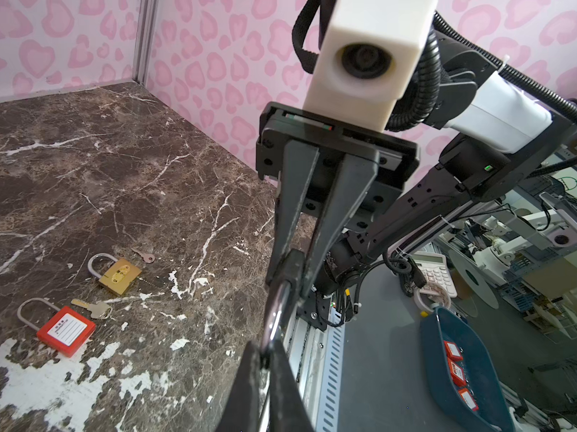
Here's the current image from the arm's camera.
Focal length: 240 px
Operator: How far left or right of the fingertips is the key at pixel <96, 310>?
Robot: left: 23.2 centimetres
Operator: Distance from the jaw tips to the key at pixel <96, 310> along the approach axis?
Robot: 19.3 centimetres
